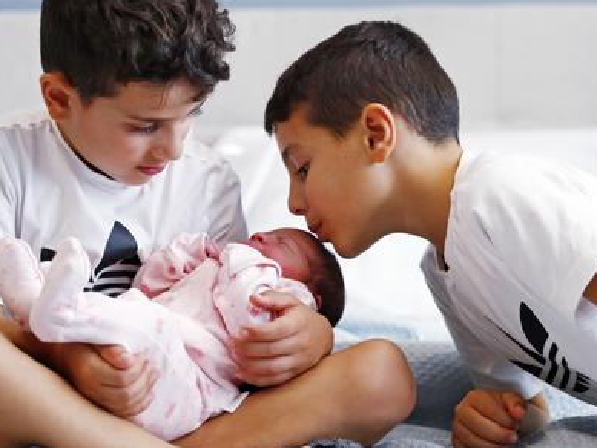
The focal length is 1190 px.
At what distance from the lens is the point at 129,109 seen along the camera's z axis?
4.06 feet

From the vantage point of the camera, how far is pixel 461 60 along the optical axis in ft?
8.09

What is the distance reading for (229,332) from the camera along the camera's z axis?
1211 mm

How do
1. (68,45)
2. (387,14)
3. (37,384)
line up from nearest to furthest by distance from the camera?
(37,384) < (68,45) < (387,14)

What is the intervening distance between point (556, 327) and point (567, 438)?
19 cm

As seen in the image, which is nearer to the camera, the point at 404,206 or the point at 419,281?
the point at 404,206

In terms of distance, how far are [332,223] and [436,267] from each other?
5.5 inches

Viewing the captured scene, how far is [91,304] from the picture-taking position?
108 centimetres

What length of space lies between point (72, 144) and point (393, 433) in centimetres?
49

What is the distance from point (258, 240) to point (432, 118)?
24 centimetres

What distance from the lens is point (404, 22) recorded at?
2.43 meters

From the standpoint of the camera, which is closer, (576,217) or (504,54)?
(576,217)

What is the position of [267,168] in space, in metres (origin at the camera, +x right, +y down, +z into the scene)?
(-0.06, -0.10, 2.17)

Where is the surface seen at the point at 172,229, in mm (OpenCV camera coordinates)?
(-150, 6, 1412)

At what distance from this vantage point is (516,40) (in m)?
2.46

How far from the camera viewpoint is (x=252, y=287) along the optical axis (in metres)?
1.22

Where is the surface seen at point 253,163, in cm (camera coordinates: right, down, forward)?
(-8, -11, 217)

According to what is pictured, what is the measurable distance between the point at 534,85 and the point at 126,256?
1.33 metres

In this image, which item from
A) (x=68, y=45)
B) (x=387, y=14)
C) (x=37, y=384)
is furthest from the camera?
(x=387, y=14)

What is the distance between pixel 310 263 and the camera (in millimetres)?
1339

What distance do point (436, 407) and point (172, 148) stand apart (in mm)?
475

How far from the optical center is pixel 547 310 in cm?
115

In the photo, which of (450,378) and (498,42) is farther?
(498,42)
